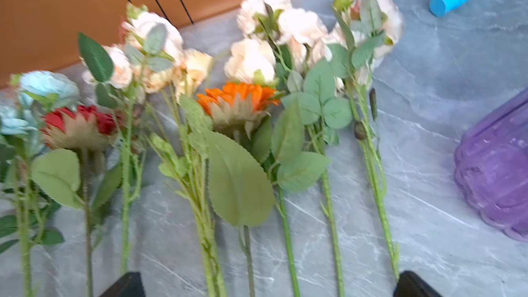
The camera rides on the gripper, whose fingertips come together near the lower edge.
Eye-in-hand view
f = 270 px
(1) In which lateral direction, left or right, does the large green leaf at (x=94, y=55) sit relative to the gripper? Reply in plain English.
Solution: To bring the tool in line with the large green leaf at (x=94, y=55), nudge it left.
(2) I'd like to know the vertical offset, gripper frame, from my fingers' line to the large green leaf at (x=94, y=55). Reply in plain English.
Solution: In the wrist view, the vertical jog that puts the tool tip in line with the large green leaf at (x=94, y=55) is 2.7 centimetres up.
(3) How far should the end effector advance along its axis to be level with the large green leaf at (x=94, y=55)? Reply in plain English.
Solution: For the fingertips to be even with the large green leaf at (x=94, y=55), the arm must advance 24.4 centimetres.
